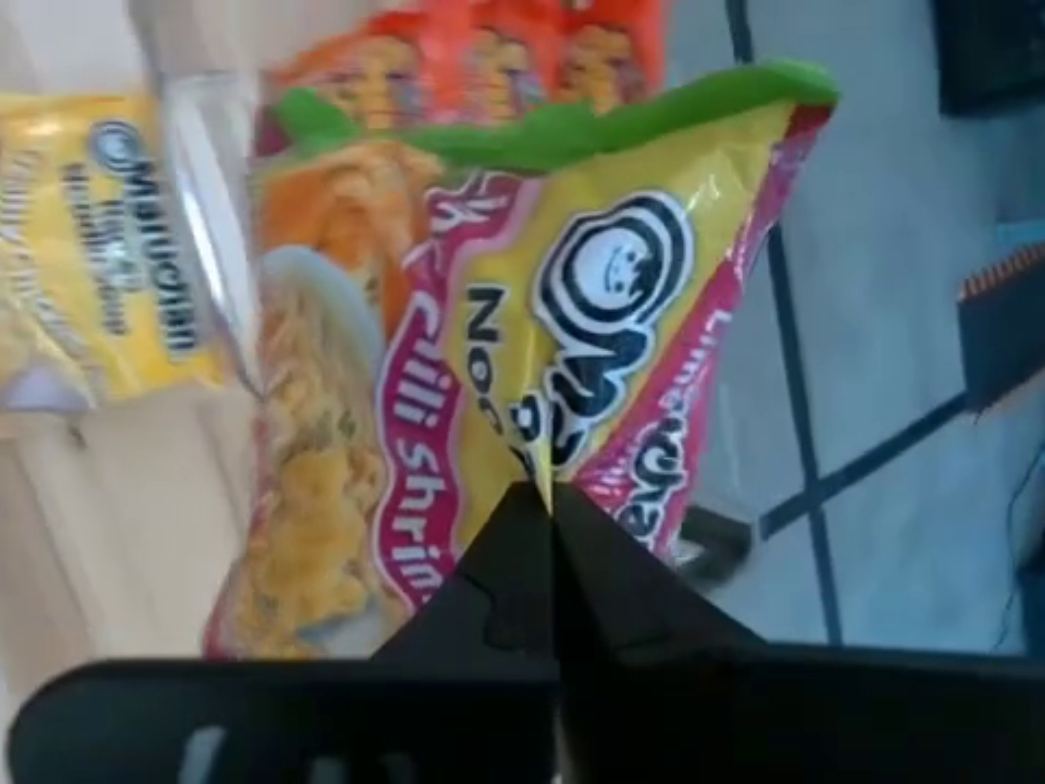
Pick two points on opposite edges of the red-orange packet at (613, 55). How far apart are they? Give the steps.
Physical span ≈ 4.8 cm
Endpoints: (564, 55), (662, 55)
Span in the image = 662 - 564 = 98 px
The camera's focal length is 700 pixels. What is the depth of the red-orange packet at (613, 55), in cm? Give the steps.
Depth = focal length * physical span / span in the image = 700 * 4.8 / 98 = 34.3 cm
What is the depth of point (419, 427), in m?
0.117
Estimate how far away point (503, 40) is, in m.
0.330
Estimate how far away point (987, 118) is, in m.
2.261
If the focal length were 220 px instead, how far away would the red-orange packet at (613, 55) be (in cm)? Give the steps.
Depth = focal length * physical span / span in the image = 220 * 4.8 / 98 = 10.8 cm
